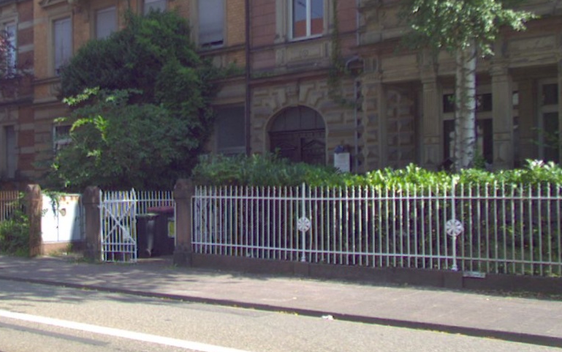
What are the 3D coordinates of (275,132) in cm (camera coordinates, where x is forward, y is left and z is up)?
(1987, 21, 114)

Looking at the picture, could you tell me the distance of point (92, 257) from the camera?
48.1ft

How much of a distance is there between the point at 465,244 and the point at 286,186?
311 cm

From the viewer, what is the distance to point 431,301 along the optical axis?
9.56m

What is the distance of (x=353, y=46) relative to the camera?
16.1m

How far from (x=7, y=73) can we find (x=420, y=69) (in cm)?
1468

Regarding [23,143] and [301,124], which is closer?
[301,124]

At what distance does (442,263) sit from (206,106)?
10554mm

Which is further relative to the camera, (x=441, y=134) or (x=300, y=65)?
(x=300, y=65)

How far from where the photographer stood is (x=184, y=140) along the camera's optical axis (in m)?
20.6

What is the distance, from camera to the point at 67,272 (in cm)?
1241

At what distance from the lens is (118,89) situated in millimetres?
18245

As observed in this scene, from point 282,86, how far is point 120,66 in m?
4.69

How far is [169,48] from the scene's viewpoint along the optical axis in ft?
64.9

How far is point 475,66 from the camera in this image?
44.3 ft

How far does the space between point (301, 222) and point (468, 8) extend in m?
4.15

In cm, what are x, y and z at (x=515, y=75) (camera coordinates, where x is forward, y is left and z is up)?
(1507, -437, 186)

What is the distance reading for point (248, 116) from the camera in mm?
19956

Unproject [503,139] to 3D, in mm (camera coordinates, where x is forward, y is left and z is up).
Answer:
(16843, -4641, 761)

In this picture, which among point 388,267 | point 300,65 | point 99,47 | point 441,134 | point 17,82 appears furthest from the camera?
point 17,82

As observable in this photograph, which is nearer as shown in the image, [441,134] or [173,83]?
[441,134]

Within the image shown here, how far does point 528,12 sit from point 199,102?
10011mm

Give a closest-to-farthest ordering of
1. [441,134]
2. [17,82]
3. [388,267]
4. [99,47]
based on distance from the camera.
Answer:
1. [388,267]
2. [441,134]
3. [99,47]
4. [17,82]
